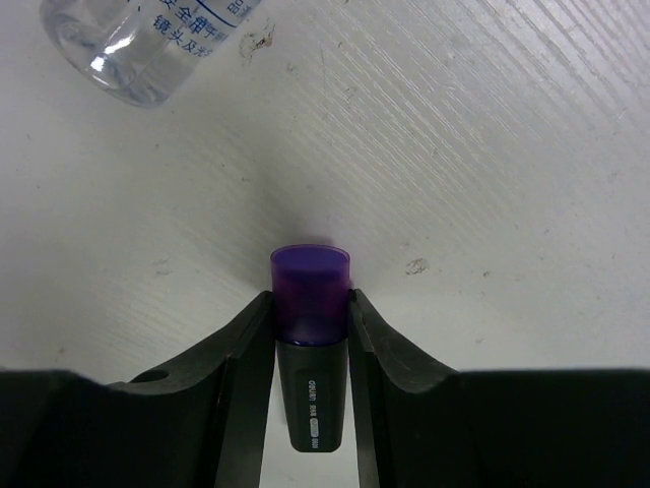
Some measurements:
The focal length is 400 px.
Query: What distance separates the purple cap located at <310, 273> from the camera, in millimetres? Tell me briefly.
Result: The purple cap located at <310, 273> lies at roughly 125 millimetres from the camera.
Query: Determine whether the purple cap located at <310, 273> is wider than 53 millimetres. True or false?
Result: False.
